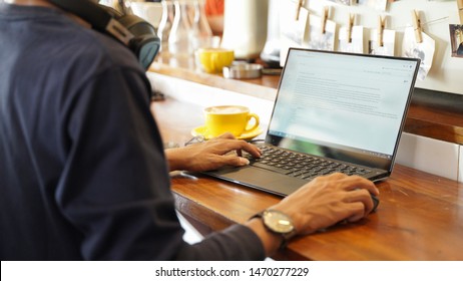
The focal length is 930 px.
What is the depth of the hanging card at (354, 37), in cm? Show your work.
Edge pixels: (354, 25), (354, 52)
Actual span ≈ 6.0 cm
Apparent span = 52 − 25 = 27 px
Depth = focal length × actual span ÷ apparent span = 930 × 6.0 ÷ 27 = 206.7 cm
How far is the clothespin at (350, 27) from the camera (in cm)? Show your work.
Edge pixels: (352, 13), (348, 42)
Actual span ≈ 6.5 cm
Apparent span = √((352 − 348)² + (42 − 13)²) = 29 px
Depth = focal length × actual span ÷ apparent span = 930 × 6.5 ÷ 29 = 208.4 cm
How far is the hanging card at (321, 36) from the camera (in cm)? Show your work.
Edge pixels: (319, 16), (319, 49)
Actual span ≈ 7.6 cm
Apparent span = 49 − 16 = 33 px
Depth = focal length × actual span ÷ apparent span = 930 × 7.6 ÷ 33 = 214.2 cm
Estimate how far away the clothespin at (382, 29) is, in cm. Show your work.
Edge pixels: (382, 15), (380, 46)
Actual span ≈ 6.7 cm
Apparent span = √((382 − 380)² + (46 − 15)²) = 31 px
Depth = focal length × actual span ÷ apparent span = 930 × 6.7 ÷ 31 = 201.0 cm
